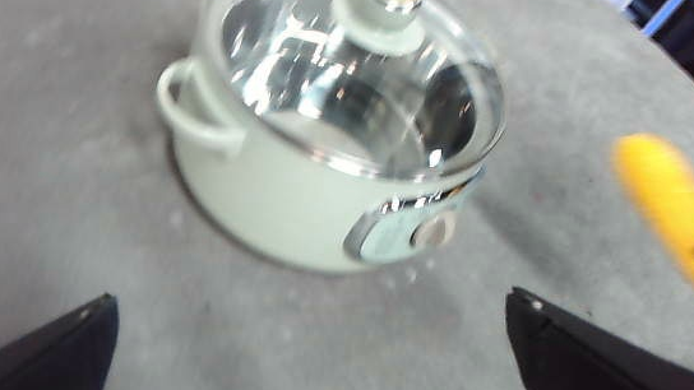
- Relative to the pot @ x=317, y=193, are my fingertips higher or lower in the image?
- Lower.
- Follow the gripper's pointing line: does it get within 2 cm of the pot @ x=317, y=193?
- No.
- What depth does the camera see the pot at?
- 36.8 cm.
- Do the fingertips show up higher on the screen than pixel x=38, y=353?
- Yes.
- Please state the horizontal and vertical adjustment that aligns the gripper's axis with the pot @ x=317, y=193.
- 0.2 cm to the right, 5.7 cm down.
